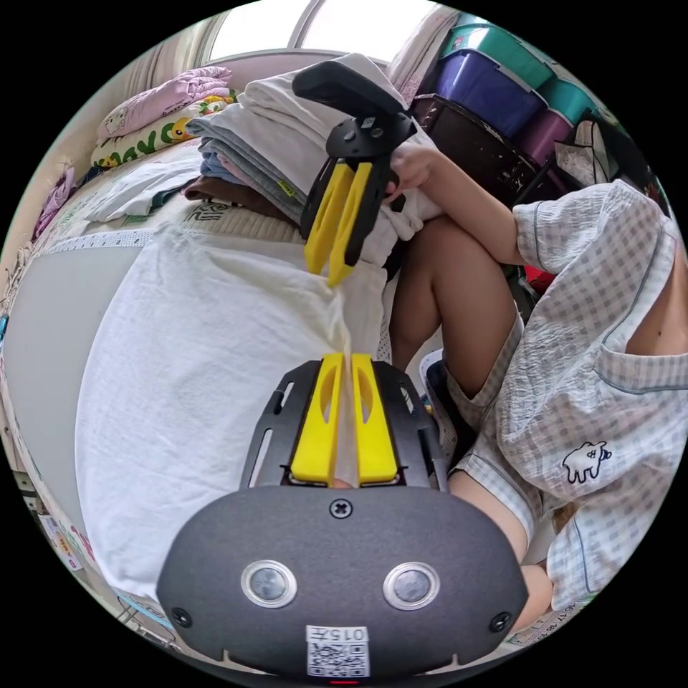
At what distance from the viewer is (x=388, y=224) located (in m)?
0.299

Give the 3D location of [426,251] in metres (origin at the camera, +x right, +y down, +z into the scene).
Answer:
(0.142, -0.176, 0.317)

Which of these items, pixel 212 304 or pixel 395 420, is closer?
pixel 395 420

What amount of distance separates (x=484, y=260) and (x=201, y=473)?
482mm

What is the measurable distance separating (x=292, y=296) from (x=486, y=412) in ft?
1.531

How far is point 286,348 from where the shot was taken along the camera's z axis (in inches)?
7.78

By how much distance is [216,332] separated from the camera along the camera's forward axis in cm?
18.2

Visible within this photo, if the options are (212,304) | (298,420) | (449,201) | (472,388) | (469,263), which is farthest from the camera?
(472,388)

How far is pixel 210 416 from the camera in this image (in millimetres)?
154

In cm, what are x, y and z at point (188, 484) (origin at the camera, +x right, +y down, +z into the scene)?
(-14.1, 12.0, 12.1)

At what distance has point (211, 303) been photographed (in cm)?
19.3

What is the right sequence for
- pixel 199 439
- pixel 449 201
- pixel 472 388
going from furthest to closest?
pixel 472 388 > pixel 449 201 > pixel 199 439

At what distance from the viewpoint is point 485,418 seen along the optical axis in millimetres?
388

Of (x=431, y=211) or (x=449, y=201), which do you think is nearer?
(x=449, y=201)

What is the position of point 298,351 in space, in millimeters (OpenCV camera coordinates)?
(-49, 1, 201)

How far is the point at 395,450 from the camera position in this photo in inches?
2.64

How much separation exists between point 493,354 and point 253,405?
0.411 meters

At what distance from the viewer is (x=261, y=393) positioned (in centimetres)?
17.6

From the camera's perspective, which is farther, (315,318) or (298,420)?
(315,318)

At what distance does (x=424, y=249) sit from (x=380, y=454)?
1.171ft

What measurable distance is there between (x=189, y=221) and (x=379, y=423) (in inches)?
18.29

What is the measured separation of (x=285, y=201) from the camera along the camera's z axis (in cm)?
27.6

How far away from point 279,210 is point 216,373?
31.4cm
